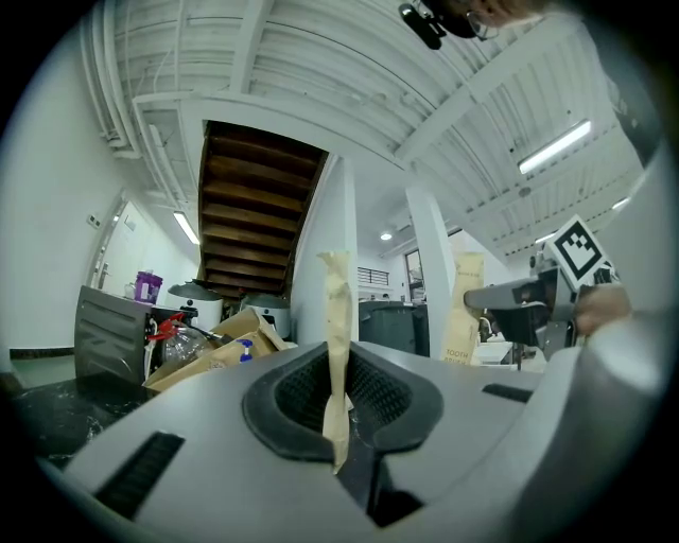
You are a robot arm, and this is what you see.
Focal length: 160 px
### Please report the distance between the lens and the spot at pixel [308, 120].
around 1.02 meters

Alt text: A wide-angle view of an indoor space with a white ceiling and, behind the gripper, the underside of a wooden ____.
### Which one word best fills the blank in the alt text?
Staircase

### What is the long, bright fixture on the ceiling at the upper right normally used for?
It is used to light up the room.

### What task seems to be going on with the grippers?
Picking up paper-wrapped packets

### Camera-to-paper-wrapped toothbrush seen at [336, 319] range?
around 0.09 meters

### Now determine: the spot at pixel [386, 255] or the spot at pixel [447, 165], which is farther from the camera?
the spot at pixel [386, 255]

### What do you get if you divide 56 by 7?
Dividing 56 by 7 gives 8.

